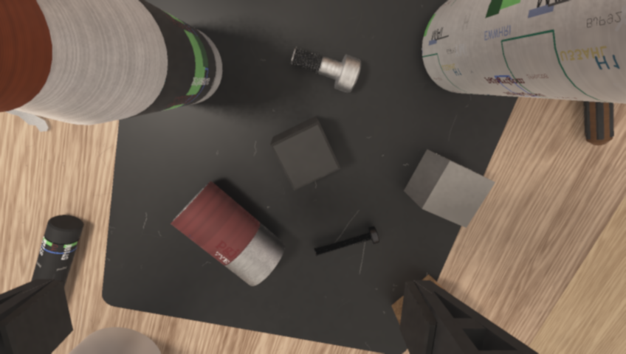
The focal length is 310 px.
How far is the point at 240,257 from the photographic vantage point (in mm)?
177

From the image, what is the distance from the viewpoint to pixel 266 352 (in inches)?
9.43

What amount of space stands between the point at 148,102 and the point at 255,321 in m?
0.184

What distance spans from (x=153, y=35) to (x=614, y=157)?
0.909 feet

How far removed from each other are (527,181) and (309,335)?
0.191 meters

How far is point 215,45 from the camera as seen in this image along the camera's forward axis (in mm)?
175

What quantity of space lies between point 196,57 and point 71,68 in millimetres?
68

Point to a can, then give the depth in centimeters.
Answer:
(529,49), 9.9 centimeters

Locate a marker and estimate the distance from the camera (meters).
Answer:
(58, 248), 0.187 meters

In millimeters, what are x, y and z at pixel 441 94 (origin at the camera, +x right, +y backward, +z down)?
(78, -190, -51)

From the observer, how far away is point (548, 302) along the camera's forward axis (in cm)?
24.1

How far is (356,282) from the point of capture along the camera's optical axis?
226 mm

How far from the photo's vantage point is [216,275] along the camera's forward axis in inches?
8.55

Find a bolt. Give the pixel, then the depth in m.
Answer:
[331, 68], 0.168 m

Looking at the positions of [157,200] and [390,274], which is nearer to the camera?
[157,200]

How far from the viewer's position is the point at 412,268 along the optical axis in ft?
0.737

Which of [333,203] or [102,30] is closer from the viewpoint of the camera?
[102,30]

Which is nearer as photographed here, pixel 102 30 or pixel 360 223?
pixel 102 30

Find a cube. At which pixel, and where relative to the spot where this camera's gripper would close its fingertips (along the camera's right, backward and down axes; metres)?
[447, 189], offset (0.093, -0.101, -0.023)

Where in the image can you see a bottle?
[101,60]

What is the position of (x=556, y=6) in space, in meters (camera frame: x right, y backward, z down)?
(0.067, -0.086, -0.047)

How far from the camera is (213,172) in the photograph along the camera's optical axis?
0.642ft

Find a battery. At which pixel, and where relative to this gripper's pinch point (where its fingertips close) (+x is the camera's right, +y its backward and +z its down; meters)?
[230, 234], offset (-0.029, -0.101, 0.002)
